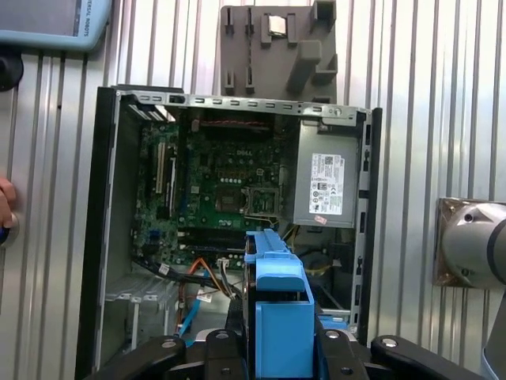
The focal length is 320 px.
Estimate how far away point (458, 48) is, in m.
0.58
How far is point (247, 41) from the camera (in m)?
0.56
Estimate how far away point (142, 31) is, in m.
0.57
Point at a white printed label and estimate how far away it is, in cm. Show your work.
Position in the image: (327, 166)
Endpoints: (325, 214), (329, 154)
Span in pixels = sqrt((329 - 325)^2 + (214 - 154)^2) = 60 px
Real span ≈ 7.8 cm
Depth = focal length * real span / span in pixels = 320 * 7.8 / 60 = 41.6 cm
